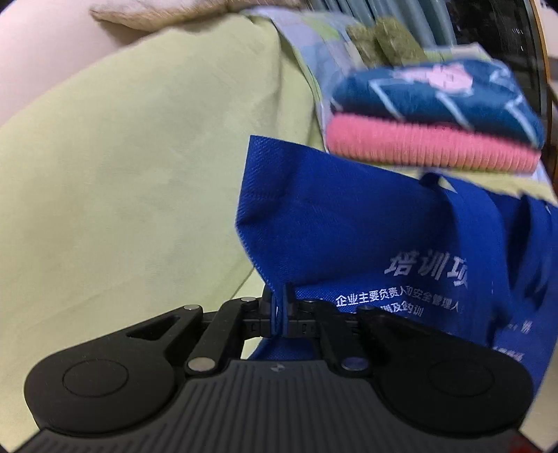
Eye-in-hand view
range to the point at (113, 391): 4.5 centimetres
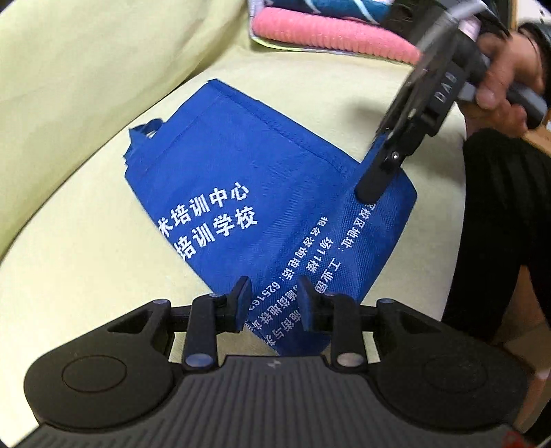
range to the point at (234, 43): 77.0 centimetres
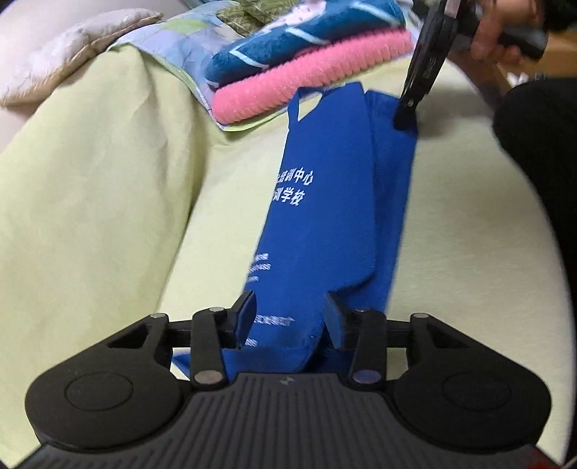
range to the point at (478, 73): 18.0 centimetres
